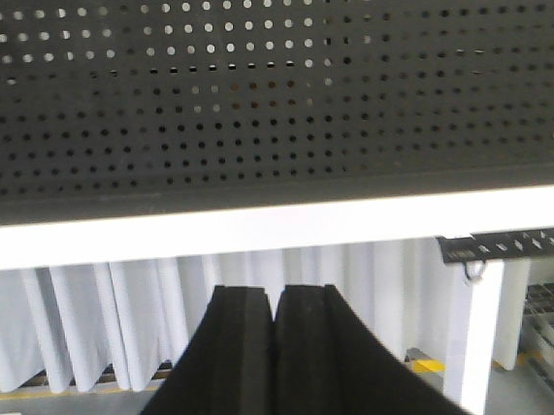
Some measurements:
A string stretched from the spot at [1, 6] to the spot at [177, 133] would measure 0.161 metres.
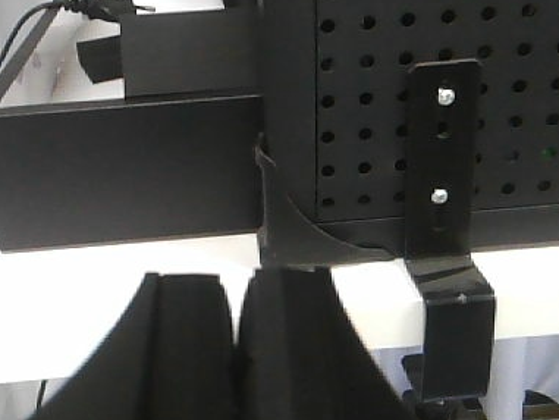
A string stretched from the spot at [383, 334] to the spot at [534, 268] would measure 0.075 metres.
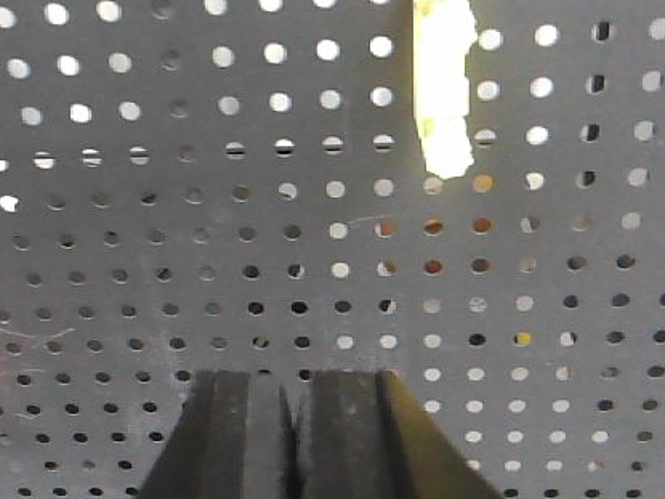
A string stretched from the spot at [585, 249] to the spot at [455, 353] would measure 0.060 metres.
